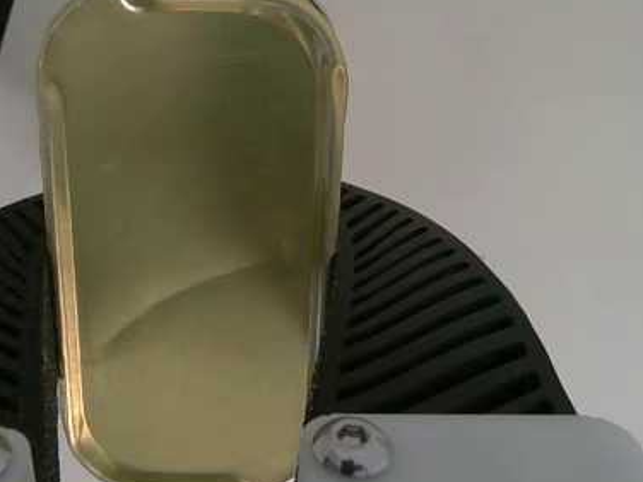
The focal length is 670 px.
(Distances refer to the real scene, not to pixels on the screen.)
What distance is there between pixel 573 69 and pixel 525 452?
186 mm

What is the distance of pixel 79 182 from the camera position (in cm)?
9.8

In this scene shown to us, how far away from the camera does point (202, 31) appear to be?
3.73 inches

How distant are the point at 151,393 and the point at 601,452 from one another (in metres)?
0.069

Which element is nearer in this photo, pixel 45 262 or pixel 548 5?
pixel 45 262

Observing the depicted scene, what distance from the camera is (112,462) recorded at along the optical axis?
0.112 meters

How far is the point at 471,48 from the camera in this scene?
8.41 inches

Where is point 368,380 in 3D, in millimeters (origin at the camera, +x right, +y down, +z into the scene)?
(5, 16, 81)

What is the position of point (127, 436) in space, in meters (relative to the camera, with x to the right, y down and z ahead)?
(-0.033, 0.033, 0.111)

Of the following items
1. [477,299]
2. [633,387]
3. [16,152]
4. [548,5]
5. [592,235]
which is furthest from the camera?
[633,387]

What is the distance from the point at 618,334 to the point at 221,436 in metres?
0.208

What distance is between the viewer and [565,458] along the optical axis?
2.65 inches

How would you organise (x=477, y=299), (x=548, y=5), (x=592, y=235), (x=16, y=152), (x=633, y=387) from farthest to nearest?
(x=633, y=387)
(x=592, y=235)
(x=548, y=5)
(x=16, y=152)
(x=477, y=299)

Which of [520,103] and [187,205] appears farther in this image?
[520,103]

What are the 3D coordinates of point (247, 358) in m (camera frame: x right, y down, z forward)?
(-0.012, 0.019, 0.110)

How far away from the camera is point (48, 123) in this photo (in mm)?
96

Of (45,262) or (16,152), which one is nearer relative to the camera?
(45,262)

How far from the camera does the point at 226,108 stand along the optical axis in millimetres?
98

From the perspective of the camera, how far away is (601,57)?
0.227 m

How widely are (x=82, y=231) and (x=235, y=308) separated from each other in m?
0.027

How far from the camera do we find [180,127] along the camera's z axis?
0.323 feet

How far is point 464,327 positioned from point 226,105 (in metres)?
0.046

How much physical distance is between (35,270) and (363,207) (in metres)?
0.054
